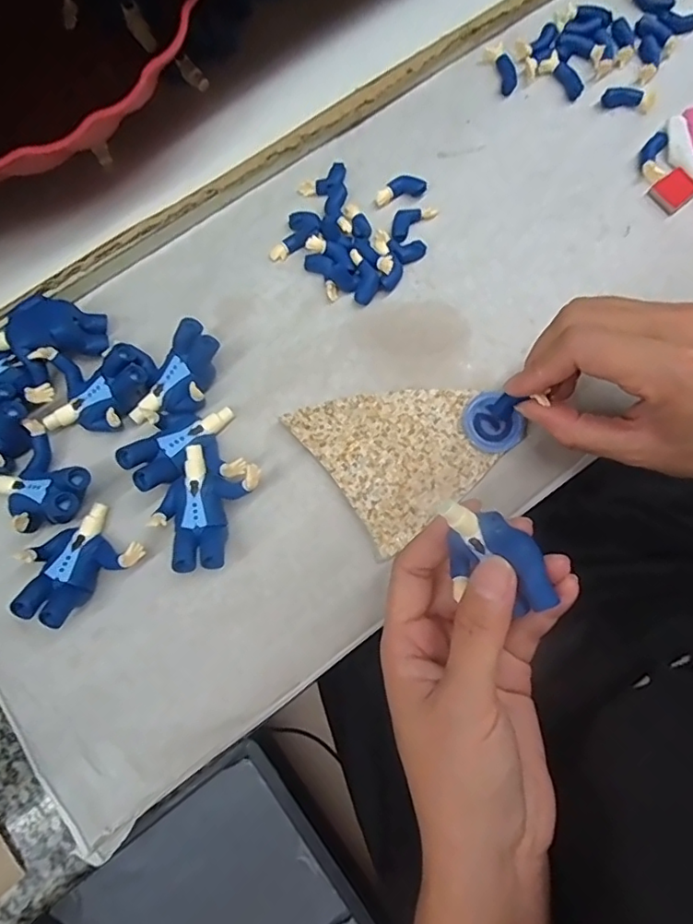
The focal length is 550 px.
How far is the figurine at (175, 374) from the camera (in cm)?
26.7
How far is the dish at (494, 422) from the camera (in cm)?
27.1
